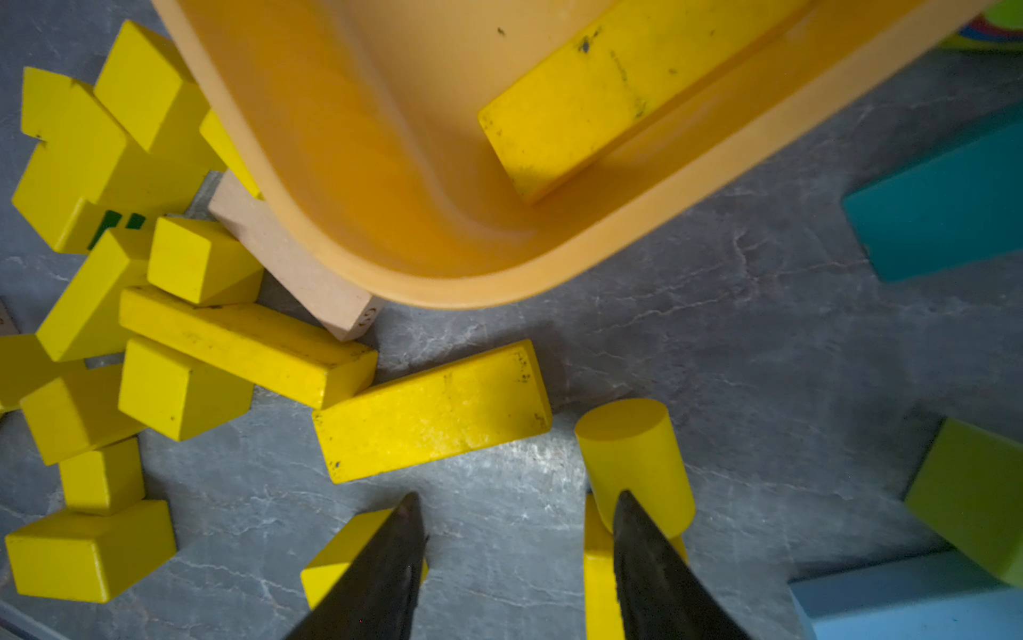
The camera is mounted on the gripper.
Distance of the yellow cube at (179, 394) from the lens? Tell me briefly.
It's roughly 0.132 m from the lens.
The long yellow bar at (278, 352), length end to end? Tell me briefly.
close to 0.092 m
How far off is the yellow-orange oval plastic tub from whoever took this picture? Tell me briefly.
Around 0.123 m.
